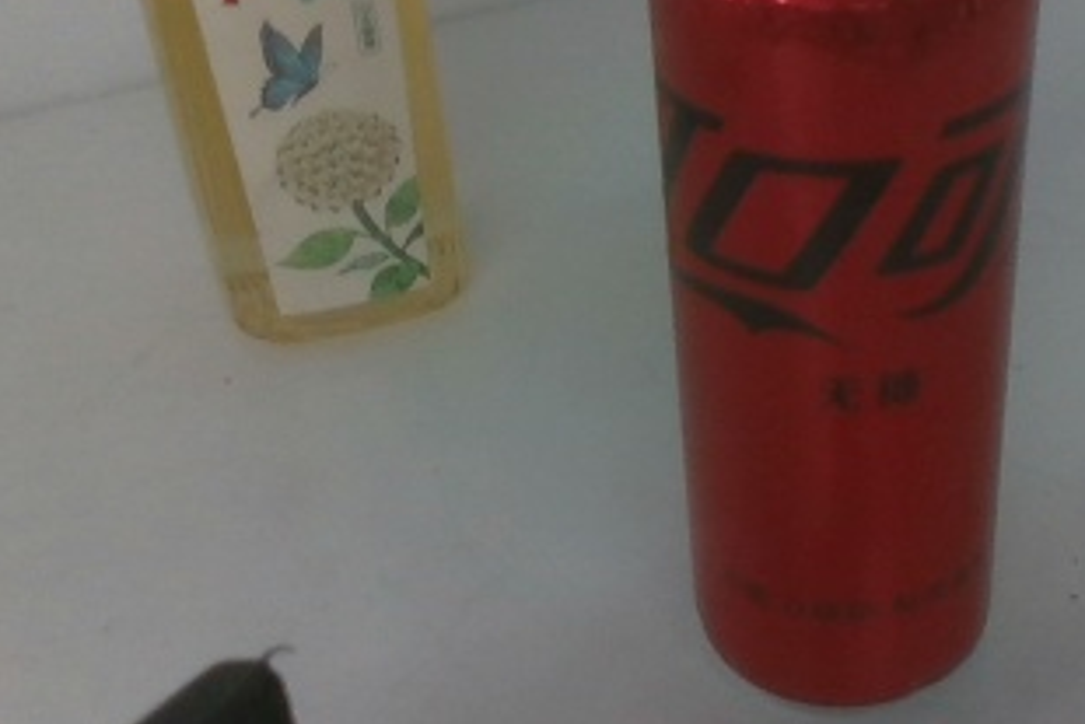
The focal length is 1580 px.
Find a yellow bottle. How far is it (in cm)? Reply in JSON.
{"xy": [288, 47], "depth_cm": 34.8}
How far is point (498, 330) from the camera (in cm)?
39.3
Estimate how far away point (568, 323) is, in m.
0.395
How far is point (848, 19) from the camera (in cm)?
20.9
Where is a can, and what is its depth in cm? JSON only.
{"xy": [852, 257], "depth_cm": 22.9}
